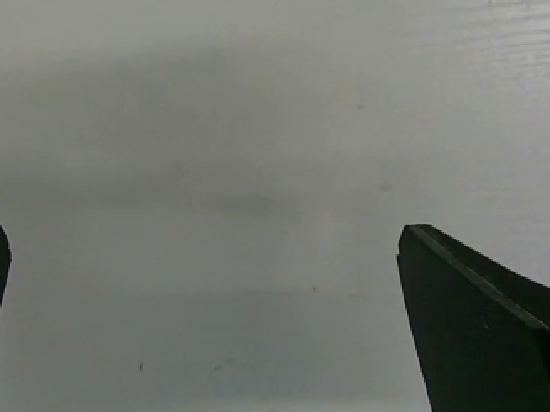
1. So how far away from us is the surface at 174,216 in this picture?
22.6cm.
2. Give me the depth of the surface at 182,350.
23.6cm.
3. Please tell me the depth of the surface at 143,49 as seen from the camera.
21.5cm.
